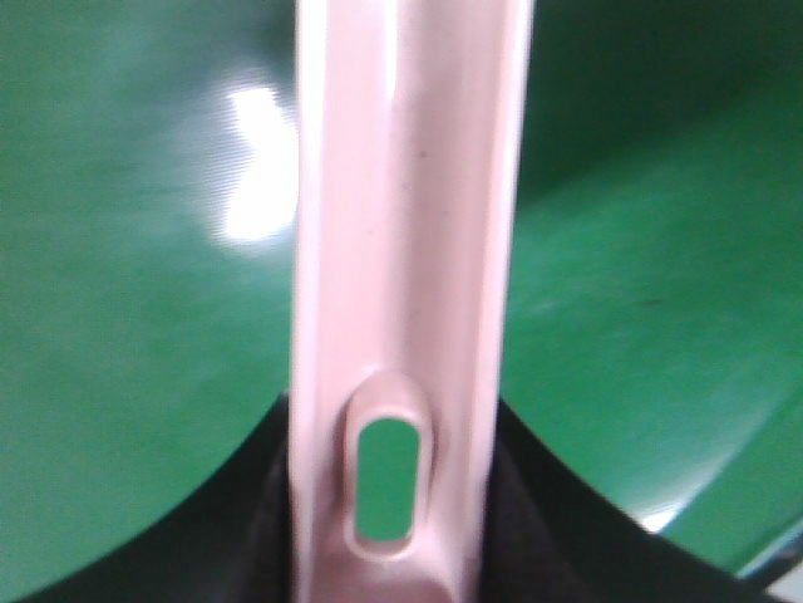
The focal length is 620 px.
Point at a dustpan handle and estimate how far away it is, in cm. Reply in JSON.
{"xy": [410, 84], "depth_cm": 10.6}
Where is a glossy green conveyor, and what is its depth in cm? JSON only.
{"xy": [654, 348], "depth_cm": 20.3}
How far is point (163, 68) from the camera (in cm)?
17.4
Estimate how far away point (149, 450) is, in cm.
24.6
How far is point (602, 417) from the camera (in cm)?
22.0
